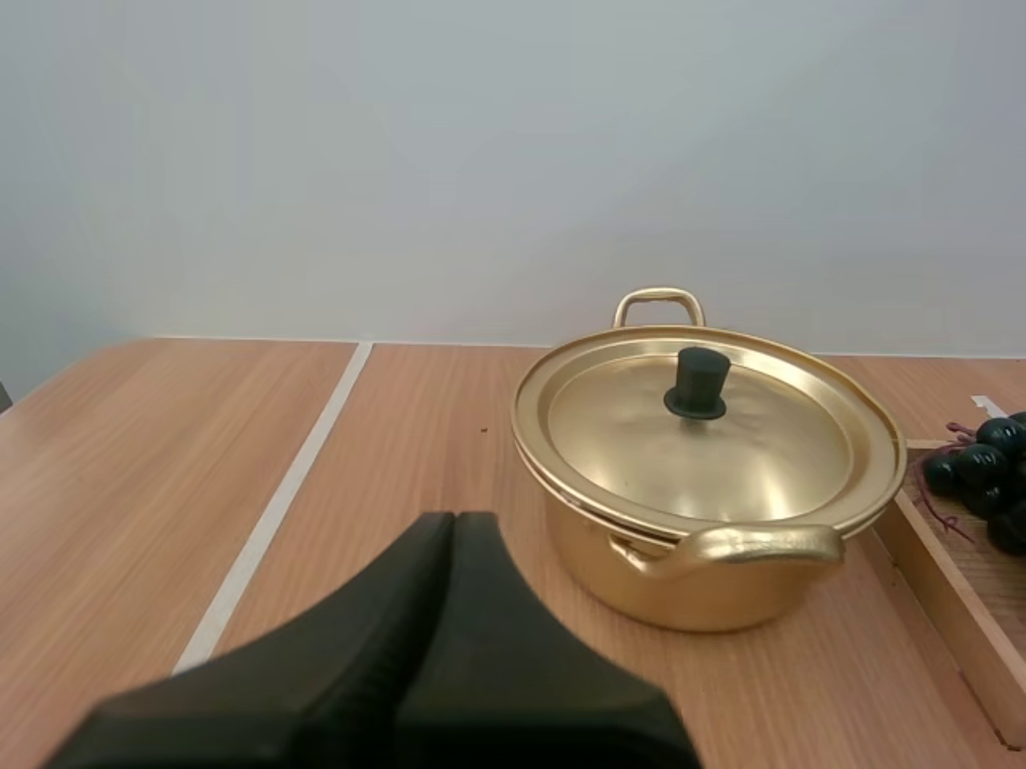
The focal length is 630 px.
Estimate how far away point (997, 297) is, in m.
0.46
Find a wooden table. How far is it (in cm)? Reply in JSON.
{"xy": [145, 467], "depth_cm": 36.0}
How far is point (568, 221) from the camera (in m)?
0.45
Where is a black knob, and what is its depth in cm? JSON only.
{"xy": [699, 380], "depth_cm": 26.5}
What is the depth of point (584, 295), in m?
0.48
